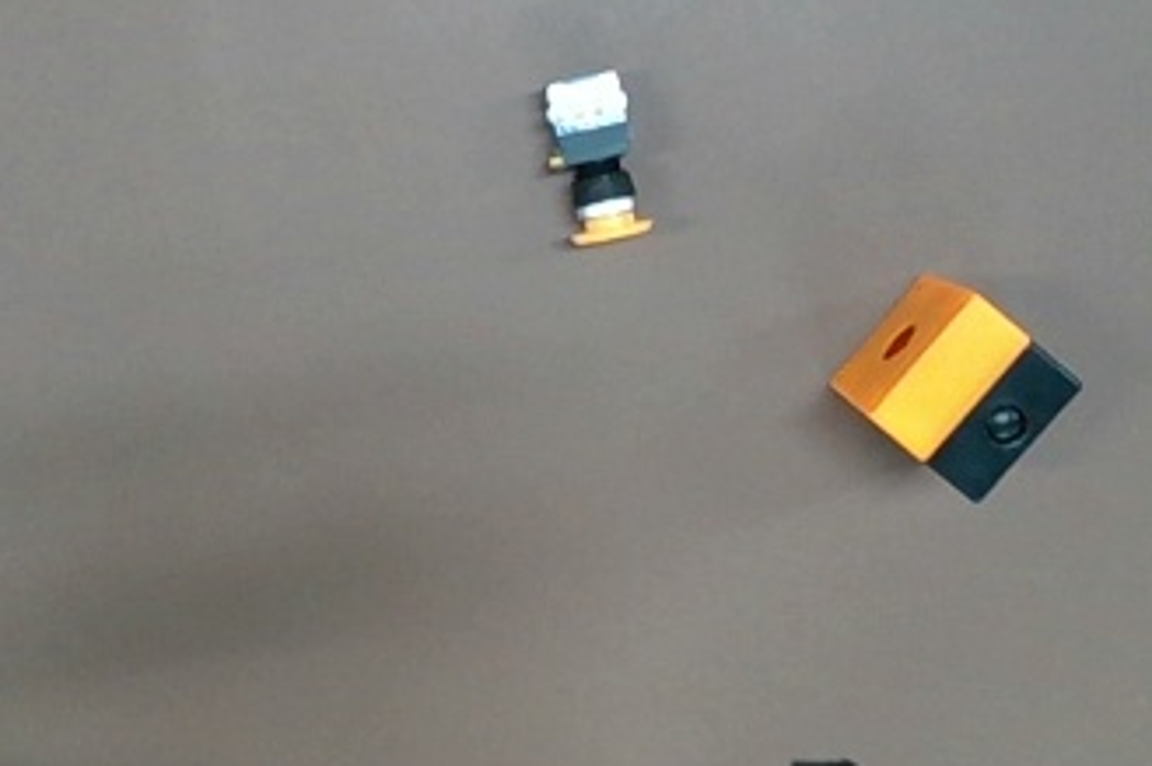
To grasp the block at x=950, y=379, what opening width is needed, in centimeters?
8.6 centimeters
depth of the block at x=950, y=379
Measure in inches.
23.0 inches
